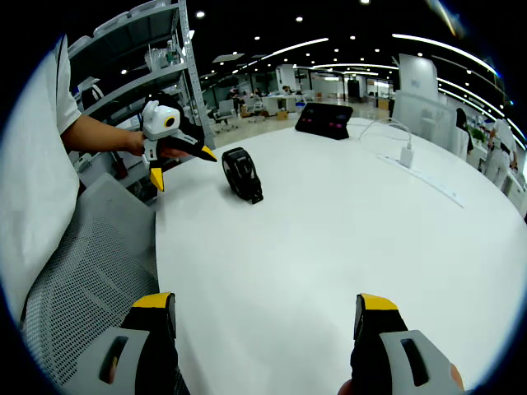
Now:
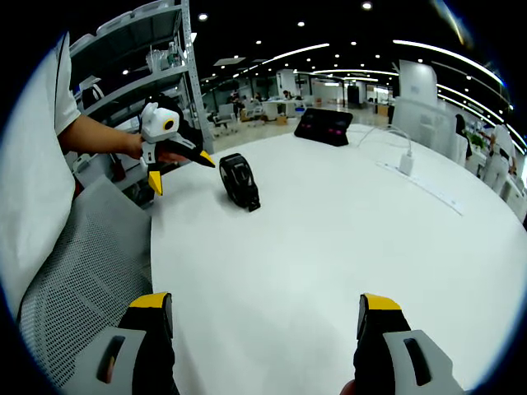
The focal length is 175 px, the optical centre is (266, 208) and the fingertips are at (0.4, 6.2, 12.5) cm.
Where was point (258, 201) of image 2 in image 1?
[261, 194]
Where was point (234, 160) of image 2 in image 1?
[236, 154]
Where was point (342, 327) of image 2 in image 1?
[341, 325]
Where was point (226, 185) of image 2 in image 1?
[228, 179]
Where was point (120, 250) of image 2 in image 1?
[125, 246]
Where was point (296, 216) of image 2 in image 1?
[298, 209]
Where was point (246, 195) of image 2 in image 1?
[249, 188]
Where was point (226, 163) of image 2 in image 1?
[228, 157]
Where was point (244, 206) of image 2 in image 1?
[248, 199]
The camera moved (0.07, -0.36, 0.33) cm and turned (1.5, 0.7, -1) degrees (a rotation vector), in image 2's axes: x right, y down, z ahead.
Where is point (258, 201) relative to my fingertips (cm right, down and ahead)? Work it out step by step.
Match in image 1: (261, 194)
Lens distortion: small
Corrected for the turn = (261, 194) rotated by (-1.5, -0.7, 1) degrees = (259, 198)
Shift in y = 198 - 201 = -3 px, too small to triangulate
Depth by eye ≈ 32.3 cm
Right of the camera = (x - centre x) × depth / focal length = (258 - 266) × 32.3 / 175 = -1.5 cm
Down from the camera = (y - centre y) × depth / focal length = (201 - 208) × 32.3 / 175 = -1.3 cm
Offset = (right, down, depth) - fingertips = (-1.5, -1.3, 32.3) - (0.4, 6.2, 12.5) = (-1.9, -7.5, 19.8) cm
If I closed now, would that point be between the fingertips? no
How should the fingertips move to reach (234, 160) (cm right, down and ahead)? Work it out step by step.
Match in image 1: (236, 154)
Lens distortion: small
Corrected for the turn = (236, 154) rotated by (-1.5, -0.7, 1) degrees = (235, 158)
Shift in y = 158 - 160 = -2 px, too small to triangulate
Depth by eye ≈ 30.7 cm
Right of the camera ≈ -5.8 cm
Down from the camera ≈ -8.8 cm
Offset = (right, down, depth) - fingertips = (-5.8, -8.8, 30.7) - (0.4, 6.2, 12.5) = (-6.2, -15.0, 18.2) cm
If I closed now, would that point be between the fingertips? no
